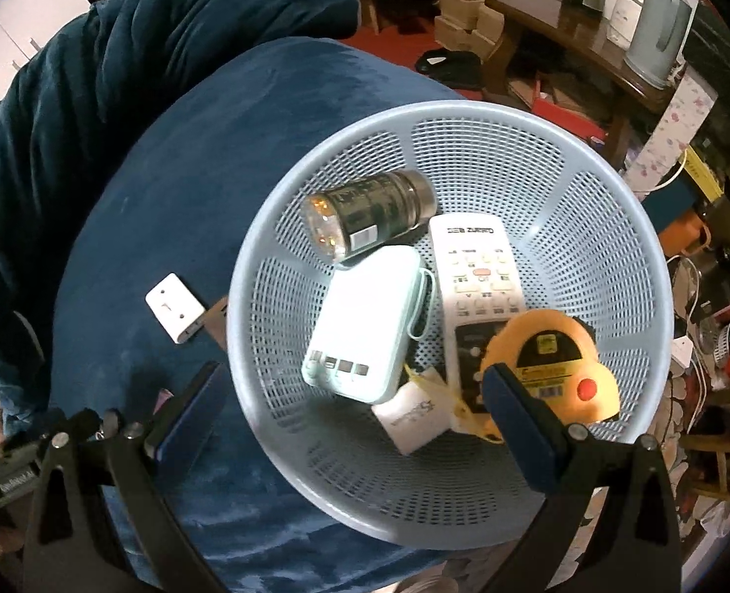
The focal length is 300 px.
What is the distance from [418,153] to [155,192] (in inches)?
13.36

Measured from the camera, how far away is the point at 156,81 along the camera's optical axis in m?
0.324

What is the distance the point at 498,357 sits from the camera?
0.129 meters

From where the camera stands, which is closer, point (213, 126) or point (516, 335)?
point (516, 335)

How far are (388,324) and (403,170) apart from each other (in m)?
0.102

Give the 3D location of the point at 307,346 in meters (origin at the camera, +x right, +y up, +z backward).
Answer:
(-0.037, -0.033, -0.196)

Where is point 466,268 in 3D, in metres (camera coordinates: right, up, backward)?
(0.062, 0.017, -0.177)

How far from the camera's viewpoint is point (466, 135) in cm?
17.4

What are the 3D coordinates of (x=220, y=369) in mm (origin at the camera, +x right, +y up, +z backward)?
(-50, -26, -95)

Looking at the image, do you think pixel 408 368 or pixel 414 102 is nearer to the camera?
pixel 408 368

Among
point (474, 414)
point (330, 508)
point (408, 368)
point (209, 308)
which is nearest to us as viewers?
point (330, 508)

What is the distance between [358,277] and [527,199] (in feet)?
0.450

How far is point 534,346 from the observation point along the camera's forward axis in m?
0.123

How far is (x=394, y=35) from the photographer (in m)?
1.062

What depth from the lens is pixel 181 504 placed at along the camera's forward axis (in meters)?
0.191

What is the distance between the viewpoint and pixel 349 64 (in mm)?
302

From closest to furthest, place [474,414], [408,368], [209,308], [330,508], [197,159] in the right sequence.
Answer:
[330,508]
[474,414]
[408,368]
[209,308]
[197,159]

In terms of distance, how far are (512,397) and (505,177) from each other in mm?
168

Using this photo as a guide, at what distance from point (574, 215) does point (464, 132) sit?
95mm

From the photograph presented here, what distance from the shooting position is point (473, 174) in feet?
0.663

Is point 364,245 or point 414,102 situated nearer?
point 364,245

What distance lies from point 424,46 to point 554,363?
1.464 m

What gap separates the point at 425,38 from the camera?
40.44 inches
